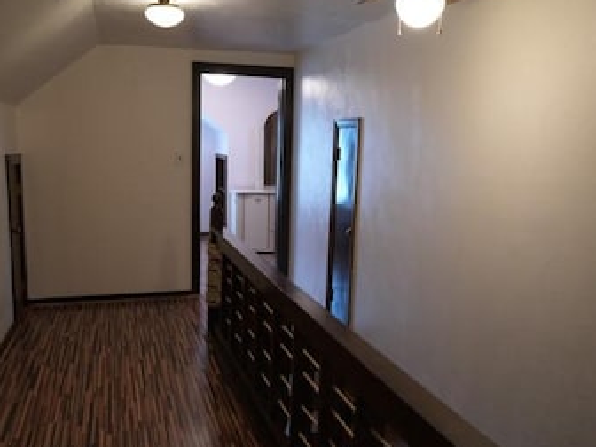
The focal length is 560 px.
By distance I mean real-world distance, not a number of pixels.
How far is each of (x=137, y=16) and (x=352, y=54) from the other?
1693 millimetres

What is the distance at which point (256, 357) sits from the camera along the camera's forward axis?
11.2 feet

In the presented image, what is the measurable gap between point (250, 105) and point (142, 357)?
5377mm

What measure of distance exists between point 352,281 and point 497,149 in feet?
6.70

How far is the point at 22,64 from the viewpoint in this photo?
3.77 meters

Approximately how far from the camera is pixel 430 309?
352 centimetres

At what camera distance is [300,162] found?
5753 mm

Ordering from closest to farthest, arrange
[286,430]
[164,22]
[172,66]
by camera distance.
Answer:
[286,430], [164,22], [172,66]

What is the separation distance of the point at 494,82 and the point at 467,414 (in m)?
1.80

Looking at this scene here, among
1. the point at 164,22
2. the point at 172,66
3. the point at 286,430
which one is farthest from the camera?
the point at 172,66

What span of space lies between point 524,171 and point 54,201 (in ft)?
14.0

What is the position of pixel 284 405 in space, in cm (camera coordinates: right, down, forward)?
(-7, 95, 290)

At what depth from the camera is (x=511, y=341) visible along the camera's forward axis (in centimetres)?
279

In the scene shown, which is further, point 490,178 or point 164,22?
point 164,22

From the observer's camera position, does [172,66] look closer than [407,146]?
No

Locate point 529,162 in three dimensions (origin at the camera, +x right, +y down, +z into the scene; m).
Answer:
(1.08, -0.29, 2.66)

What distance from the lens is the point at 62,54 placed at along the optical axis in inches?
174

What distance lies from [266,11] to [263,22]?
0.36 m

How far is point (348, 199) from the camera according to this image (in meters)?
4.68

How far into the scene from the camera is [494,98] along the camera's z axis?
2906 mm

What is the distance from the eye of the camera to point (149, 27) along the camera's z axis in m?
4.49

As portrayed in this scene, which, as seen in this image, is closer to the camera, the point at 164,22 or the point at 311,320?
the point at 311,320

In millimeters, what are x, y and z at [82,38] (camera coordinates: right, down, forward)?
(-1724, -1482, 4439)
